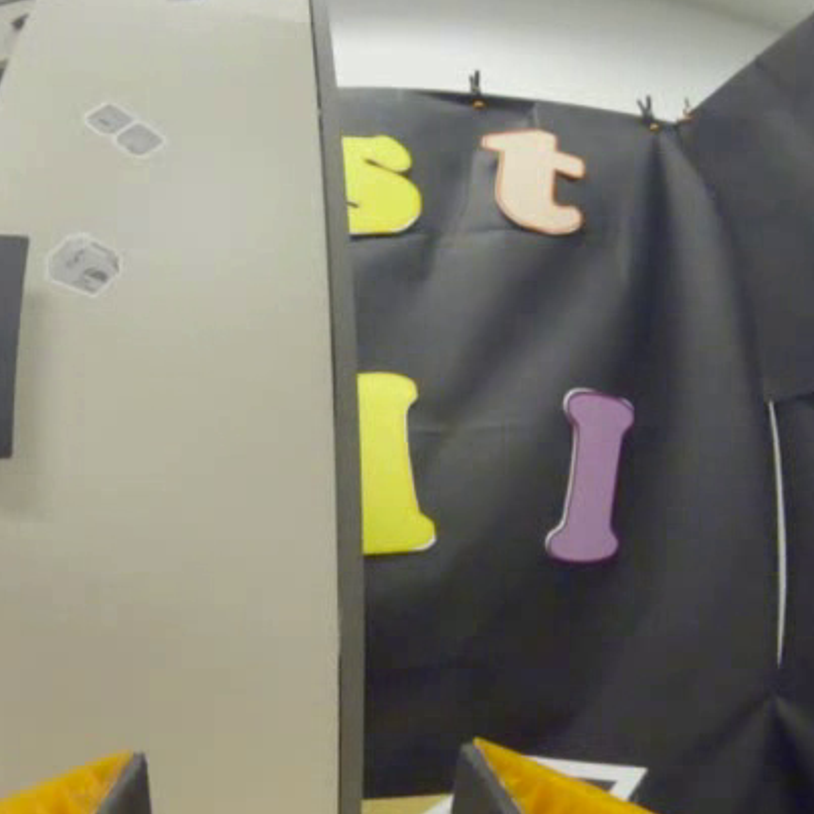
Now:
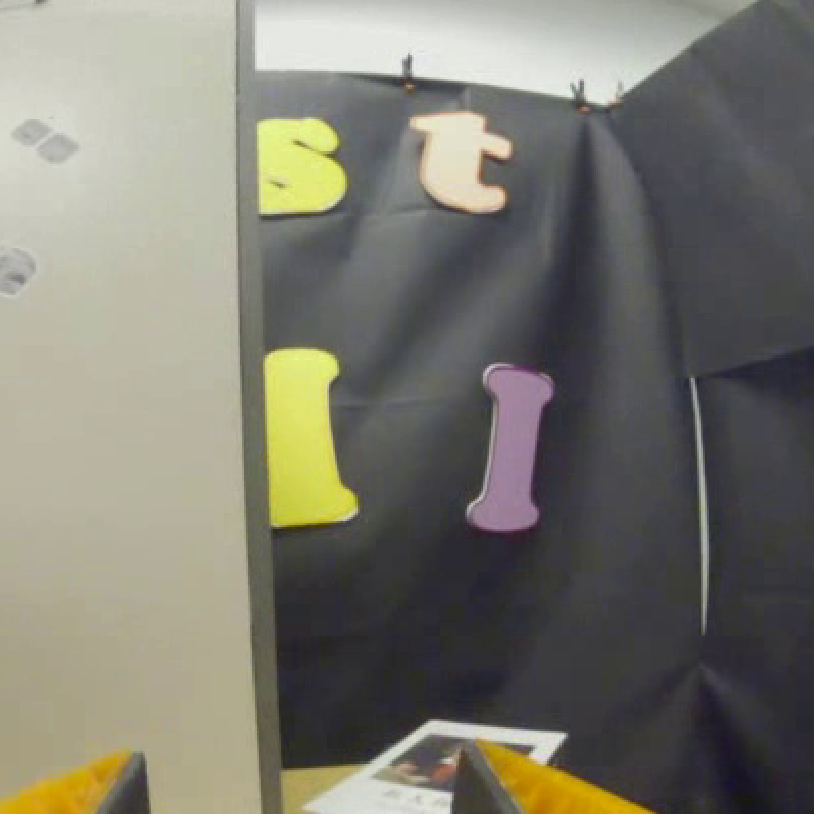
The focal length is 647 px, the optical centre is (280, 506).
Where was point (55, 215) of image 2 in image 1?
[138, 228]
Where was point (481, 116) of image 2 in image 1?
[552, 134]
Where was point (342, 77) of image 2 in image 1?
[410, 94]
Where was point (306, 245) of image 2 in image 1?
[383, 266]
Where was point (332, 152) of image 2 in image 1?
[404, 171]
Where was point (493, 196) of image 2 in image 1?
[569, 217]
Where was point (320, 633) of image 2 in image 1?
[395, 662]
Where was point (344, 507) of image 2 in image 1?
[422, 536]
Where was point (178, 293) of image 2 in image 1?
[268, 311]
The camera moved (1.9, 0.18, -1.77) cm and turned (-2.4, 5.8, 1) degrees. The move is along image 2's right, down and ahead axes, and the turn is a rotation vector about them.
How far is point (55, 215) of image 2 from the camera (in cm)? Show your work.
Match in image 1: (138, 228)
Lens distortion: too large to triangulate
Depth by eye: about 42.3 cm
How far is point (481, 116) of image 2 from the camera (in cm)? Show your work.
Match in image 1: (552, 134)
Lens distortion: too large to triangulate
Depth by eye: about 101.9 cm
